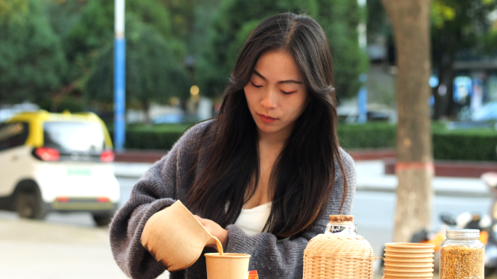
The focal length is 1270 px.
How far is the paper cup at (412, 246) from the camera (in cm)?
242.0
